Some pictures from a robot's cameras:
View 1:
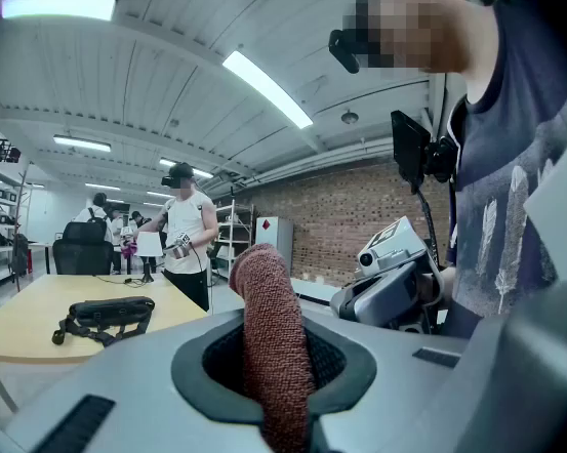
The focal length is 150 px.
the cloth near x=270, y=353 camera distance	0.06 m
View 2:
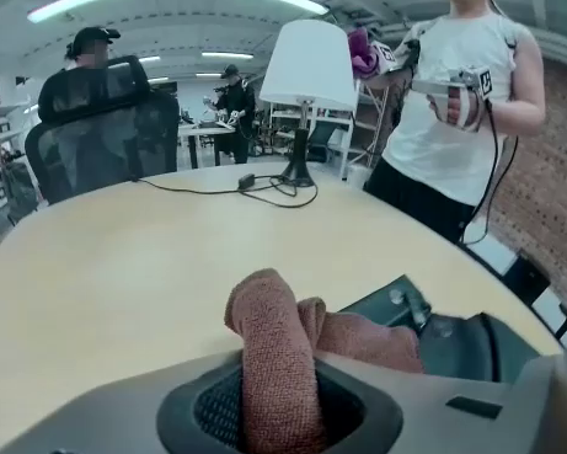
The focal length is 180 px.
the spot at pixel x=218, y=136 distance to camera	2.66 m
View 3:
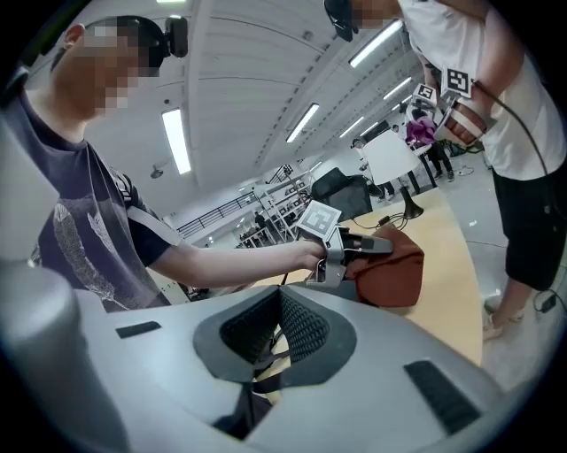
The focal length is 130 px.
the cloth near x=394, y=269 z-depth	0.20 m
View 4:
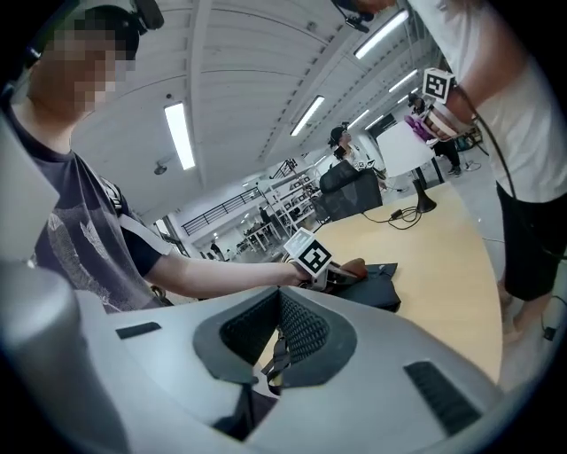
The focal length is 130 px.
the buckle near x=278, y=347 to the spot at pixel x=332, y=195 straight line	1.10 m
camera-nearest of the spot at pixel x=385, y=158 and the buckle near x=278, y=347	The buckle near x=278, y=347
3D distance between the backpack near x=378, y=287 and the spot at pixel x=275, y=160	4.56 m
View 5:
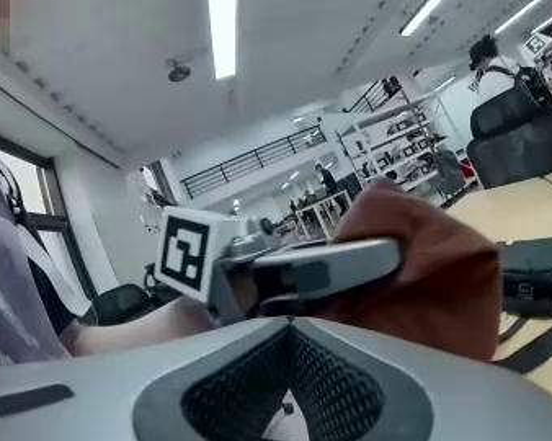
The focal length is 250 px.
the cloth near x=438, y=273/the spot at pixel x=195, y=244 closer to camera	The cloth near x=438, y=273
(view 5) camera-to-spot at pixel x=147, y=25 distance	1.56 m
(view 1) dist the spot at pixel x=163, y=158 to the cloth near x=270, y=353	3.63 m
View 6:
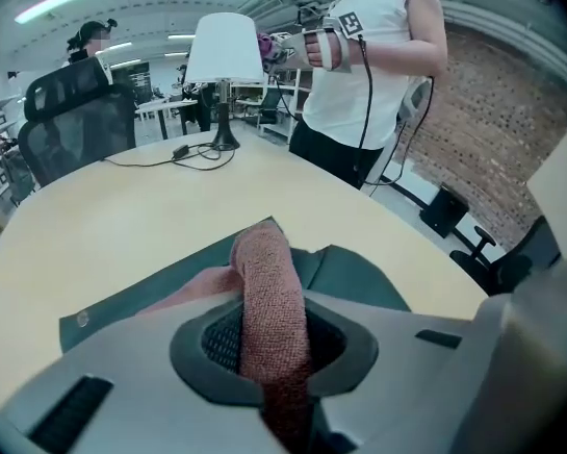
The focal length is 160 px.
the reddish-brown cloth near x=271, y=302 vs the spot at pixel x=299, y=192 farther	The spot at pixel x=299, y=192
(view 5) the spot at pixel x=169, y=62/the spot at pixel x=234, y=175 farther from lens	The spot at pixel x=234, y=175
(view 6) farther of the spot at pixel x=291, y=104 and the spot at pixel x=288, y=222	The spot at pixel x=291, y=104
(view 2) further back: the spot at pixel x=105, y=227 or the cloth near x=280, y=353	The spot at pixel x=105, y=227
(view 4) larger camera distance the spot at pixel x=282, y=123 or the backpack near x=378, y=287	The spot at pixel x=282, y=123
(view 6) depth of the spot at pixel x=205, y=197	0.26 m
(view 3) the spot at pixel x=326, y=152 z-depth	4.99 m
